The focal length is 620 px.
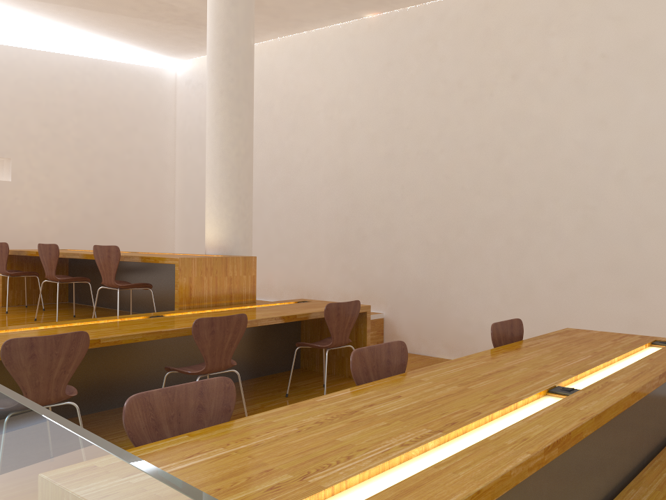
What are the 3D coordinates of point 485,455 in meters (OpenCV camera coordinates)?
(0.37, 0.50, 1.51)

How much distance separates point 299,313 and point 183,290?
2.94 feet

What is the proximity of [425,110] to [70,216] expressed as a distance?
4.54 m

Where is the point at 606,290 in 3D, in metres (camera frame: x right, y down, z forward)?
(2.20, 0.32, 4.99)

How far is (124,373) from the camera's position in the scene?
412 centimetres

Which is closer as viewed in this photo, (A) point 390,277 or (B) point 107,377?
(B) point 107,377

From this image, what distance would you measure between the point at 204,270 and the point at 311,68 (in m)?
3.35

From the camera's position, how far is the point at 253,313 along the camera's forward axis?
4.31 meters

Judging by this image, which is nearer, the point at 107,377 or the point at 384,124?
the point at 107,377

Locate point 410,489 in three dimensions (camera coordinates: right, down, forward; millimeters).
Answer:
(162, 501, 1299)

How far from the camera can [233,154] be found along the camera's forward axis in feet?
17.9

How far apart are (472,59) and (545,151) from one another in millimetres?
1151

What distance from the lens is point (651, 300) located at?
4776mm

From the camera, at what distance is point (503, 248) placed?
556 centimetres

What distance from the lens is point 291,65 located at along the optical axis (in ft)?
23.9

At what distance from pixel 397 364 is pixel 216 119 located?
11.5 ft

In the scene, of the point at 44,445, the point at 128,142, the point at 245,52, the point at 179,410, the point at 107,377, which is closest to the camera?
the point at 44,445

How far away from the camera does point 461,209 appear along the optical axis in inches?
230

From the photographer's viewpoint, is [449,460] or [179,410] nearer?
[449,460]

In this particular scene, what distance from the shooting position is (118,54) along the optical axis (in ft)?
26.9

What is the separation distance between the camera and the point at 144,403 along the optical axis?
5.62 ft

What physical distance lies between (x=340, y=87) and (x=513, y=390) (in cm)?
517

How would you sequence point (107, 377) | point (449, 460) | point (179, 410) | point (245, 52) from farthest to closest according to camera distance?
1. point (245, 52)
2. point (107, 377)
3. point (179, 410)
4. point (449, 460)
